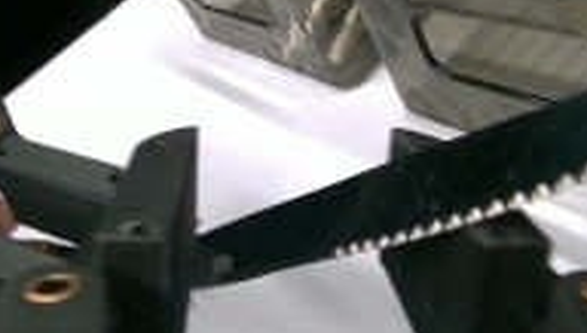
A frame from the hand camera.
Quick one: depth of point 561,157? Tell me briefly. Approximately 80 millimeters.
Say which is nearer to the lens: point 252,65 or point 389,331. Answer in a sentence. The nearer one is point 389,331.
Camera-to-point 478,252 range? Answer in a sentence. I'd say 75 millimeters.
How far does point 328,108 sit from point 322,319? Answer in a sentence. My estimate is 113 millimeters.
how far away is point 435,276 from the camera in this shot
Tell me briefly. Somewhere near 86 millimeters.
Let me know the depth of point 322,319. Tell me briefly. Depth: 231 millimeters.
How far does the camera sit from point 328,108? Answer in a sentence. That's 311 millimeters.
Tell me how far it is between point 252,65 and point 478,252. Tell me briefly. About 305 millimeters, straight-line.
